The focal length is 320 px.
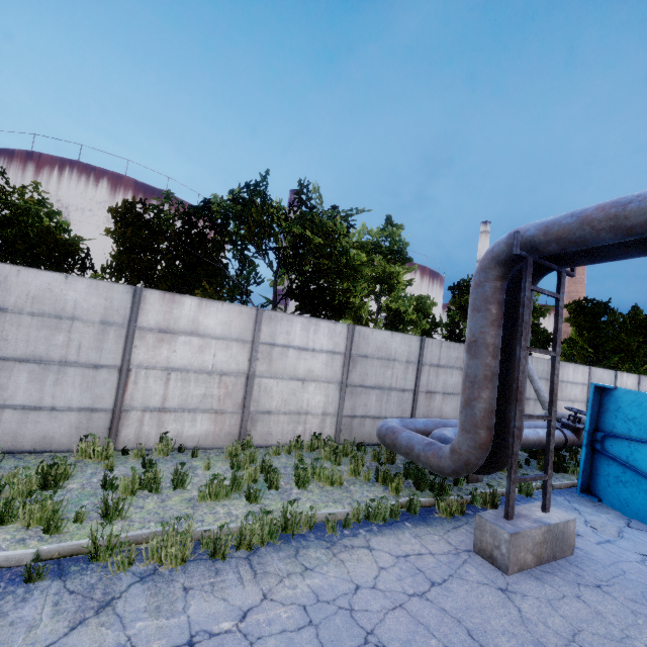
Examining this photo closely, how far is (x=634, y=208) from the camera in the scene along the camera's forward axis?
4039 millimetres

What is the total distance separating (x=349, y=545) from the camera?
191 inches

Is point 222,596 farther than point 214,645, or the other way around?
point 222,596

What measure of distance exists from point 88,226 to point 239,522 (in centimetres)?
7036

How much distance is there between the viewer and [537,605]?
4.08 meters

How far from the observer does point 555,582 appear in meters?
4.57

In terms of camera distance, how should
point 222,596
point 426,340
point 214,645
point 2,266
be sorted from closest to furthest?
point 214,645 → point 222,596 → point 2,266 → point 426,340

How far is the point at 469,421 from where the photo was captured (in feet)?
18.5

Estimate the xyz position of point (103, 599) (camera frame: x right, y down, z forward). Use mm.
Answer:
(-2271, 2856, 3342)

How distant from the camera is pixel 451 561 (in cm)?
476

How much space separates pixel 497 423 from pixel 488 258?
3.06m

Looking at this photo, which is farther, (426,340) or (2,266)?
(426,340)

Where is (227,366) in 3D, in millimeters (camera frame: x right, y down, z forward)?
(-2480, 1115, 8398)

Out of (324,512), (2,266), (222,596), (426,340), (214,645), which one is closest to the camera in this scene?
(214,645)

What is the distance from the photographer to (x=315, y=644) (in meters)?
3.14

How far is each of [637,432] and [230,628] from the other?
8.91 metres

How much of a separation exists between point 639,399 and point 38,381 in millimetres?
12985

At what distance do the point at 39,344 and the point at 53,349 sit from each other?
0.24 m

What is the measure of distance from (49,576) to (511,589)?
220 inches

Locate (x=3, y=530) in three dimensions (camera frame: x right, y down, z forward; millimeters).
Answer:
(-4157, 2686, 4203)

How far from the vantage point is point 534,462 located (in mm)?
10883

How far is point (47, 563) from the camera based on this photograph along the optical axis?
3.73 m

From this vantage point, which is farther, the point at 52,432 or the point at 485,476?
the point at 485,476
